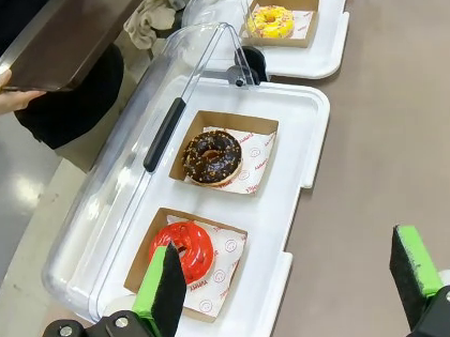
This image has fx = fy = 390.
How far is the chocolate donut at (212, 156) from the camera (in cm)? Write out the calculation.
True size ~ 8.9 cm
Opposite edges: (192, 178), (233, 137)
Apparent size = sqrt((233 - 192)**2 + (178 - 137)**2) = 58 px
Distance from the camera = focal length * true size / apparent size = 390 * 8.9 / 58 = 59.8 cm
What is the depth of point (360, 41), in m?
0.709
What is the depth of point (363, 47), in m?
0.698
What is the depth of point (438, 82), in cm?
62.1
